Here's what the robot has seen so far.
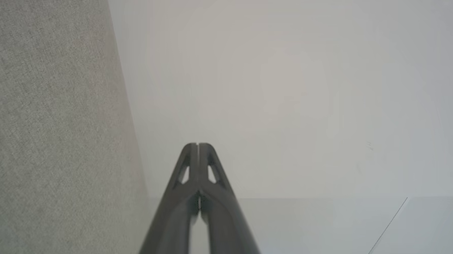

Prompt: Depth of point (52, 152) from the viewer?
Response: 198 mm from the camera.

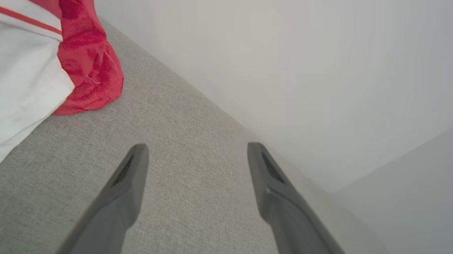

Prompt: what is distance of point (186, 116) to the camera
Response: Point (186, 116) sits about 344 mm away.

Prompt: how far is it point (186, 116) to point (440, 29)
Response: It comes to 576 mm.

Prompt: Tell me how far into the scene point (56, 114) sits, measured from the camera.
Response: Close to 203 mm.

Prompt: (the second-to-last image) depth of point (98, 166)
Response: It's roughly 282 mm from the lens.

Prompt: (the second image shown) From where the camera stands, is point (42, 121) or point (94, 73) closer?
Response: I'd say point (42, 121).

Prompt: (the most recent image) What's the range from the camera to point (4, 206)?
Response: I'd estimate 145 mm.

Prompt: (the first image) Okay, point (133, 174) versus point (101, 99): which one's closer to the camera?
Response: The closer one is point (101, 99).

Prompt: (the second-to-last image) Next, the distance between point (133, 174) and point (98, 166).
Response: About 143 mm.

